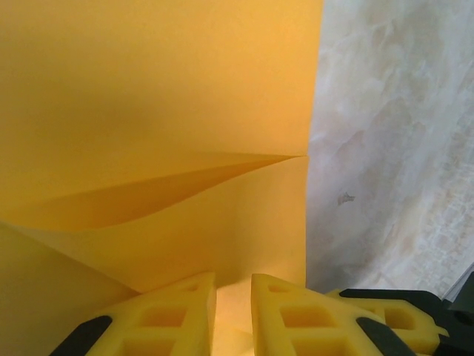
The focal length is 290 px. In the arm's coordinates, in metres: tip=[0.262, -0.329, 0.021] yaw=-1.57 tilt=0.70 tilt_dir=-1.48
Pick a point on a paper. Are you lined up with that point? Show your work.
Paper: at (163, 111)
Going straight down, the gripper lands at: (226, 279)
Error right in the picture ≈ -0.017 m
Error up in the picture ≈ 0.056 m
Picture right, in the arm's axes = (cos(yaw), sin(yaw)) = (cos(-1.57), sin(-1.57)) = (0.001, -1.000)
Picture up, in the arm's axes = (-sin(yaw), cos(yaw)) = (1.000, 0.001)
Move = error right × picture right + error up × picture up = -0.017 × (0.001, -1.000) + 0.056 × (1.000, 0.001) = (0.056, 0.017) m
Target = tip + move = (0.262, -0.329) + (0.056, 0.017) = (0.318, -0.312) m
Length of the move = √(0.056² + 0.017²) = 0.059 m
Lined up (within 0.02 m)? 0.059 ≥ 0.02, so no
